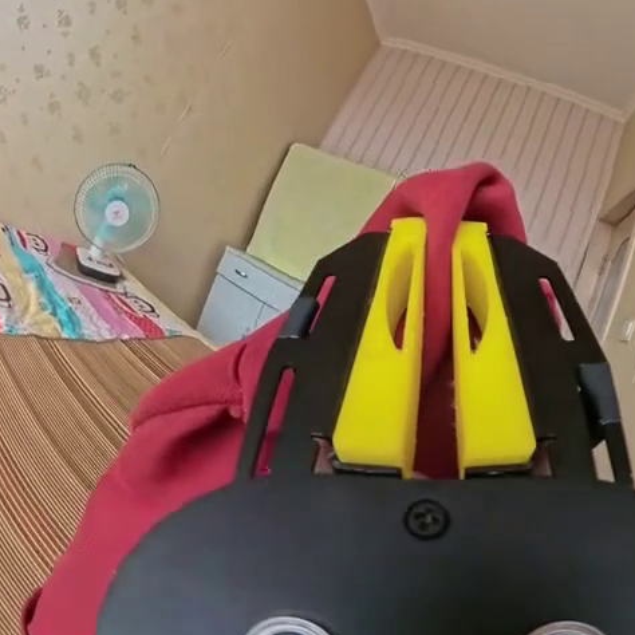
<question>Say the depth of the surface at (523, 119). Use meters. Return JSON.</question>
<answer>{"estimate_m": 2.483}</answer>
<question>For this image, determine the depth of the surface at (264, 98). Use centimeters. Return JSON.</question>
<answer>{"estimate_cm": 239.9}</answer>
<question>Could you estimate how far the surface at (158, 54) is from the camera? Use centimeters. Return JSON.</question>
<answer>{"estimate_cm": 162.7}</answer>
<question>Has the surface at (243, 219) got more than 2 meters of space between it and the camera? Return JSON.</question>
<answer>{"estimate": true}</answer>
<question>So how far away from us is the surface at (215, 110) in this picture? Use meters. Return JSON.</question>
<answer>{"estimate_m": 2.153}</answer>
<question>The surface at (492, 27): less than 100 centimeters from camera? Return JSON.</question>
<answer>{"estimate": false}</answer>
